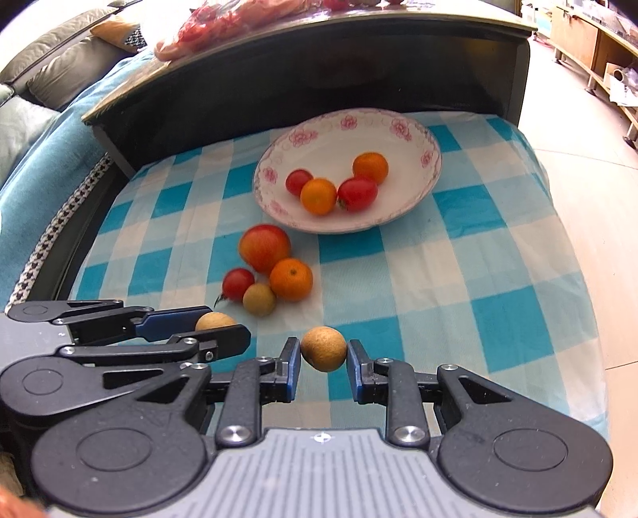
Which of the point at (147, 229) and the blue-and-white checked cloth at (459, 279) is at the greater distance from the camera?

point at (147, 229)

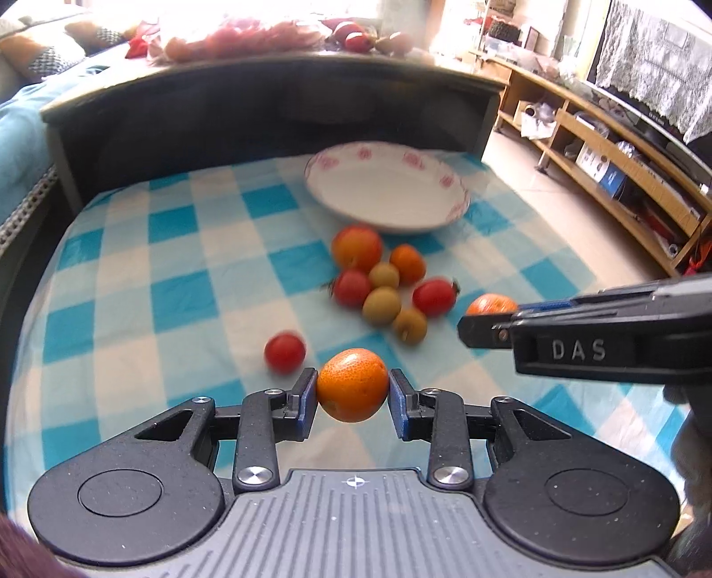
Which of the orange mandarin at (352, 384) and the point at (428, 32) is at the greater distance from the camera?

point at (428, 32)

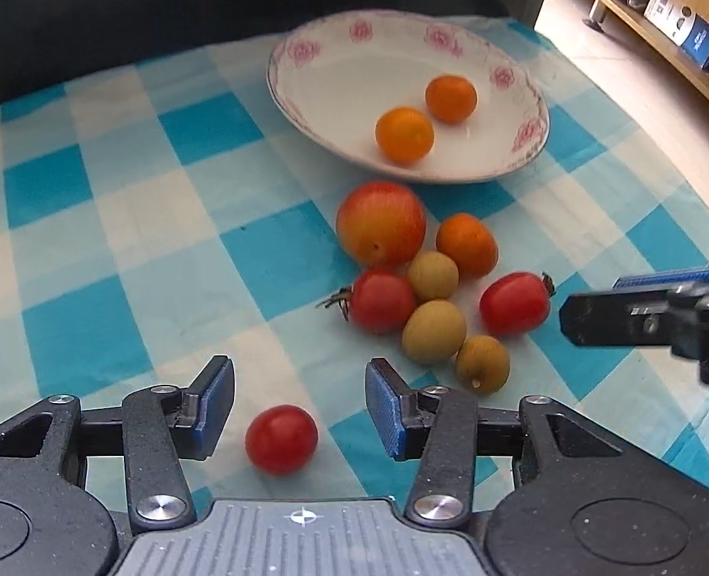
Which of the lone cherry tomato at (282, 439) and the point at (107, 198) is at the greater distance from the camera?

point at (107, 198)

